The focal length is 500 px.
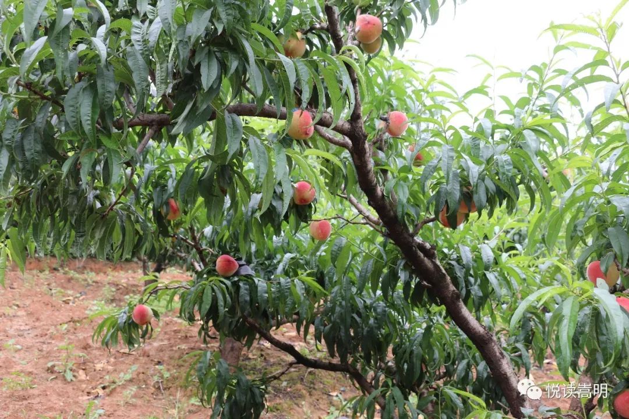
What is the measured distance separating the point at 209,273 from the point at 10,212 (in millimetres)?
888

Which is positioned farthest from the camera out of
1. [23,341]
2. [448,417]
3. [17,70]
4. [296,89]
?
[23,341]

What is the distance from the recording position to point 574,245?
4.54 ft

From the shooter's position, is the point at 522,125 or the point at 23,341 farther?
the point at 23,341

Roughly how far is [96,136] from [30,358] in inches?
132

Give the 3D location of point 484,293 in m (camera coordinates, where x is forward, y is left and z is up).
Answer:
(1.80, -0.61, -0.30)

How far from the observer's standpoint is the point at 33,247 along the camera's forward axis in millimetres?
1807

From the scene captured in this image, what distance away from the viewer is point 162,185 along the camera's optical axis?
1.83 metres

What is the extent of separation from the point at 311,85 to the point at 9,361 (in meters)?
3.54

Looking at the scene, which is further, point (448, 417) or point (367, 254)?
point (448, 417)

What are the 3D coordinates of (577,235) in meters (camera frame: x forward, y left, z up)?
(1.36, -0.71, -0.07)

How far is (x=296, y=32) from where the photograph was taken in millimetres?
1345

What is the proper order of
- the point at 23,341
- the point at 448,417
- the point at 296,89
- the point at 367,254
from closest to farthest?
1. the point at 296,89
2. the point at 367,254
3. the point at 448,417
4. the point at 23,341

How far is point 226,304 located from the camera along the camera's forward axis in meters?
1.91

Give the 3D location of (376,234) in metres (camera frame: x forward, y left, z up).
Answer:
(1.79, -0.22, -0.09)

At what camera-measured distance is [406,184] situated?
1579 mm

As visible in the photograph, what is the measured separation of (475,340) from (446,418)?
21.4 inches

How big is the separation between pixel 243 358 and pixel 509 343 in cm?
220

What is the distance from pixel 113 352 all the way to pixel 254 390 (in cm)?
220

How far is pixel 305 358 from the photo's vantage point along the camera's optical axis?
2271 millimetres

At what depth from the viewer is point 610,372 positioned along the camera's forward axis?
4.85 ft

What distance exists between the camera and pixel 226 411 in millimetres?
2133

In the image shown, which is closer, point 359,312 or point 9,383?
point 359,312
